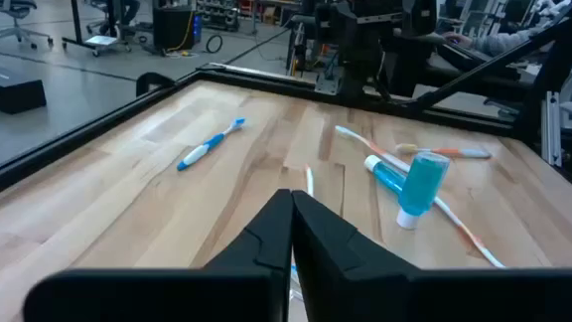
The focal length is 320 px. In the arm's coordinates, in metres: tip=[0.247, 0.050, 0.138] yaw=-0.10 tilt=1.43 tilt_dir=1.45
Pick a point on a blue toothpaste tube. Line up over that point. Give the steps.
Blue toothpaste tube: pixel (421, 185)
Going straight down, the gripper lands: below the picture
Gap right in the picture ~ 0.134 m
Gap up in the picture ~ 0.137 m
Picture right, in the arm's axes = (cos(yaw), sin(yaw)) = (cos(-0.10), sin(-0.10)) = (0.995, -0.100)
Picture up, in the arm's axes = (-sin(yaw), cos(yaw)) = (0.100, 0.995)
Move = gap right * picture right + gap up * picture up = 0.134 * (0.995, -0.100) + 0.137 * (0.100, 0.995) = (0.147, 0.123) m
Goal = tip + move = (0.247, 0.050) + (0.147, 0.123) = (0.394, 0.173) m
Length of the move = sqrt(0.147**2 + 0.123**2) = 0.192 m
Lined up before the move (within 0.02 m)? 0.192 >= 0.02, so no
